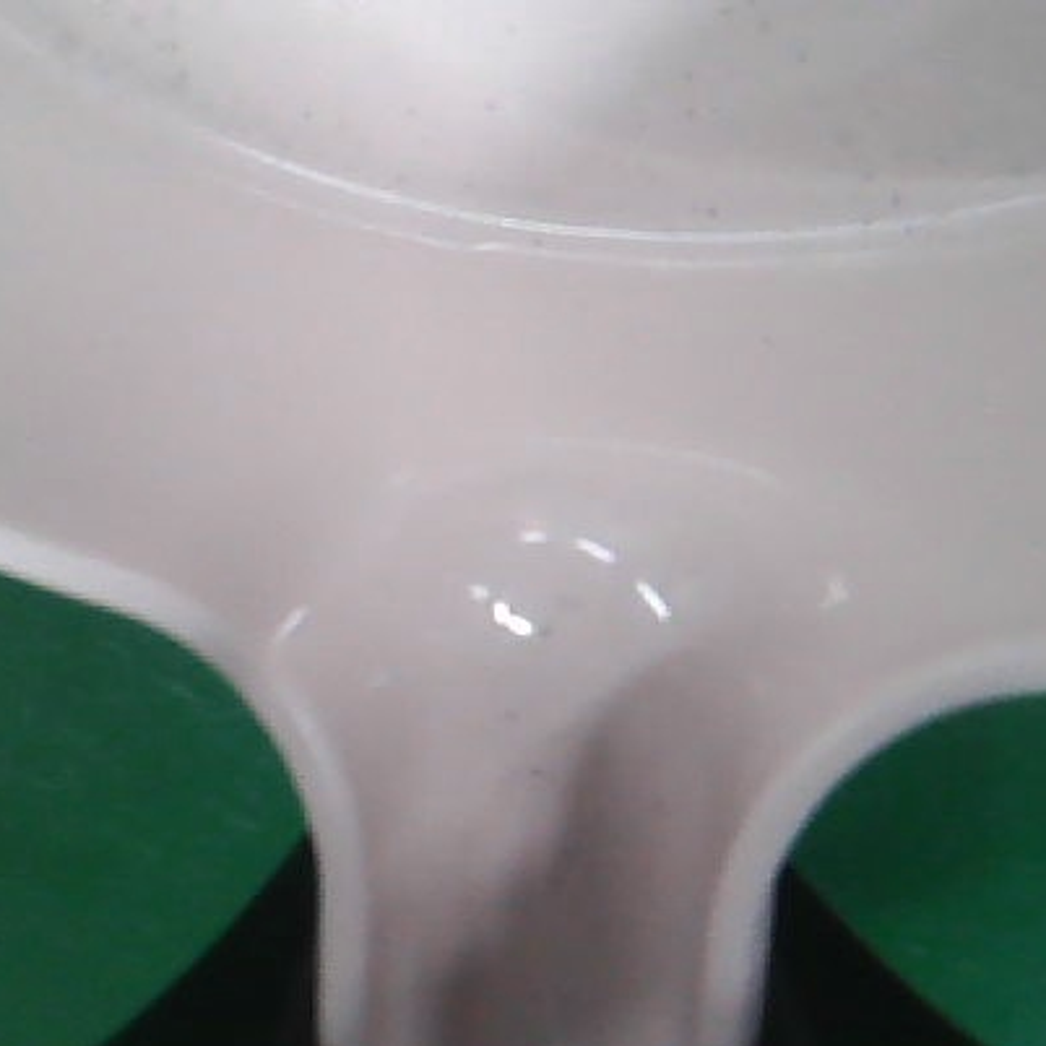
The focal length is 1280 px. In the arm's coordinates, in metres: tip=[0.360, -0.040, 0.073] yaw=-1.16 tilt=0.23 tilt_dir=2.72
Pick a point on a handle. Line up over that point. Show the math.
Handle: at (529, 990)
Spot straight below the gripper: (531, 889)
Error right in the picture ≈ 0.003 m
Error up in the picture ≈ 0.011 m (measured in the arm's xy plane; from this camera angle, the point appears below the landing spot)
Picture right, in the arm's axes = (cos(yaw), sin(yaw)) = (cos(-1.16), sin(-1.16)) = (0.399, -0.917)
Picture up, in the arm's axes = (-sin(yaw), cos(yaw)) = (0.917, 0.399)
Move = error right * picture right + error up * picture up = 0.003 * (0.399, -0.917) + 0.011 * (0.917, 0.399) = (0.011, 0.002) m
Target = tip + move = (0.360, -0.040) + (0.011, 0.002) = (0.371, -0.038) m
Length of the move = sqrt(0.011^2 + 0.002^2) = 0.011 m
Lined up to begin with (within 0.02 m)? 0.011 < 0.02, so yes
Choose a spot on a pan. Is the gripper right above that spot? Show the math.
Pan: at (568, 313)
Spot straight below the gripper: (531, 889)
Error right in the picture ≈ -0.003 m
Error up in the picture ≈ 0.044 m
Picture right, in the arm's axes = (cos(yaw), sin(yaw)) = (cos(-1.16), sin(-1.16)) = (0.399, -0.917)
Picture up, in the arm's axes = (-sin(yaw), cos(yaw)) = (0.917, 0.399)
Move = error right * picture right + error up * picture up = -0.003 * (0.399, -0.917) + 0.044 * (0.917, 0.399) = (0.039, 0.020) m
Target = tip + move = (0.360, -0.040) + (0.039, 0.020) = (0.399, -0.020) m
Length of the move = sqrt(0.039^2 + 0.020^2) = 0.044 m
Lined up (within 0.02 m)? 0.044 >= 0.02, so no
